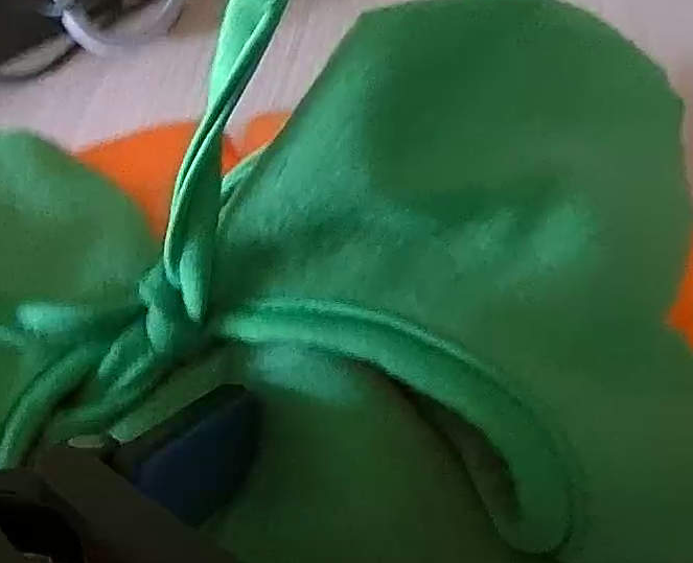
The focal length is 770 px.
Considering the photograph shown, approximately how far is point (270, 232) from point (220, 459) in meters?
0.04

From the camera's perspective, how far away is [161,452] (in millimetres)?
102

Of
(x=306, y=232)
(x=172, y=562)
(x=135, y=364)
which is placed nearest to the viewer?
(x=172, y=562)

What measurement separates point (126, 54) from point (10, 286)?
173 millimetres

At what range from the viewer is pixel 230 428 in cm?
11.8

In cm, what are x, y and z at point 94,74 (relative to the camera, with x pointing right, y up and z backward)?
(-10.6, 8.1, -30.4)

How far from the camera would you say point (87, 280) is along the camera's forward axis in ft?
0.52

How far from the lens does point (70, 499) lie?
0.08 meters

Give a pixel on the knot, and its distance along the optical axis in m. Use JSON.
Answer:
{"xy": [167, 309], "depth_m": 0.136}

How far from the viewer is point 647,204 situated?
0.12 m

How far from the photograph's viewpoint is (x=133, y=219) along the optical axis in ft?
0.55

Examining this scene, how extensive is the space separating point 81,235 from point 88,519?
0.10m

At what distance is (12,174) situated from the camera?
17.5 centimetres

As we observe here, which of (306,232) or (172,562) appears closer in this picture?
(172,562)

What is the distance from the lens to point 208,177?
0.12 metres

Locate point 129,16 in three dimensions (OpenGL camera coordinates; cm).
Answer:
(-9.9, 11.1, -32.1)

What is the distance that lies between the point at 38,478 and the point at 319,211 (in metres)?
0.06

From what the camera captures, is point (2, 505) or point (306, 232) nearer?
point (2, 505)
